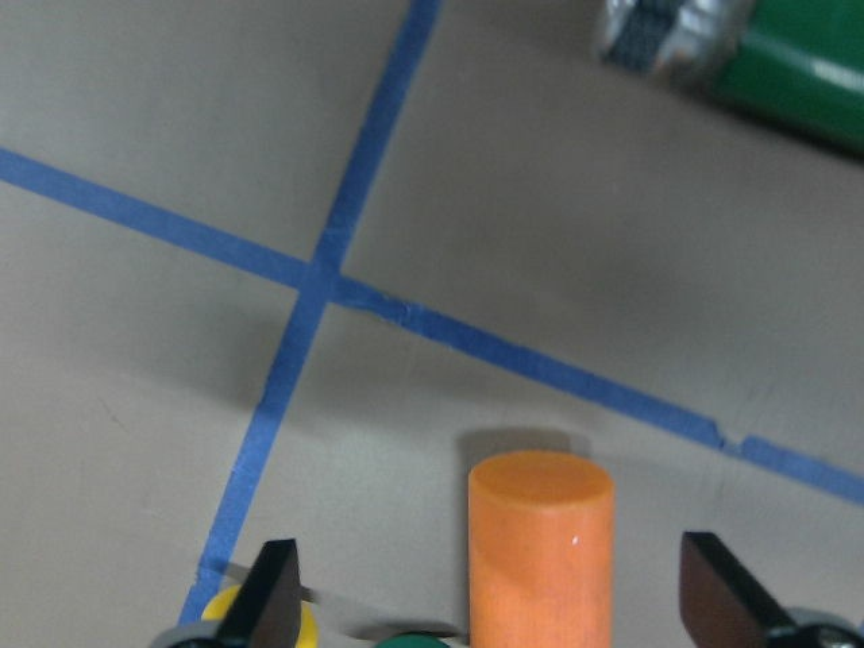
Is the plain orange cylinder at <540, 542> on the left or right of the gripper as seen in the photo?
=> right
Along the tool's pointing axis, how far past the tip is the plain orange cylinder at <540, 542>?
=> about 3cm
